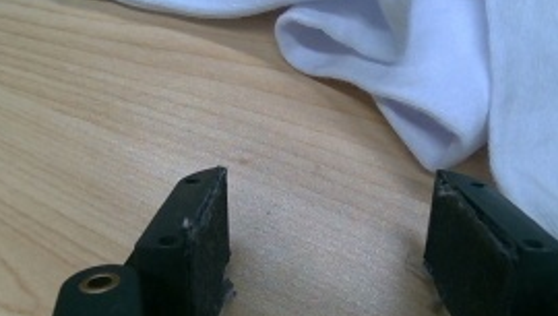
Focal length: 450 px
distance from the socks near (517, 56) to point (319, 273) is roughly 0.08 m
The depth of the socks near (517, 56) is 0.12 m.
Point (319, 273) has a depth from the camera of 0.10 m.
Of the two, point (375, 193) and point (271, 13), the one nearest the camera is point (375, 193).
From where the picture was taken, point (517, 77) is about 0.12 m away.
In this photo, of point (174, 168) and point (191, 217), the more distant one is point (174, 168).
